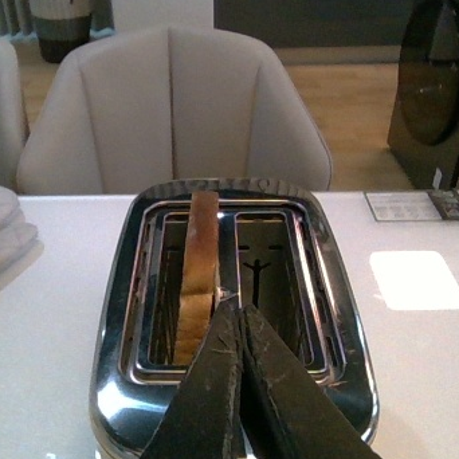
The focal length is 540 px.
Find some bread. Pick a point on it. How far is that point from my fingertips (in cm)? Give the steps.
Where the fingertips would meet: at (234, 322), depth ~ 10.0 cm
Bread: at (195, 270), depth ~ 31.6 cm
Forward = object depth - fingertip depth = 31.6 - 10.0 = 21.6 cm
Right of the fingertips ~ -0.6 cm
Down from the fingertips ~ 1.8 cm
Straight-line distance = sqrt(forward**2 + right**2 + down**2) = sqrt(21.6**2 + (-0.6)**2 + 1.8**2) = 21.7 cm
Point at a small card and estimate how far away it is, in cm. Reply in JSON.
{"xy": [416, 207], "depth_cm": 73.4}
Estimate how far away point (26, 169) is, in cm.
82.8
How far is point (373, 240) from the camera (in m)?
0.679
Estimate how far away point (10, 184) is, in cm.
87.8
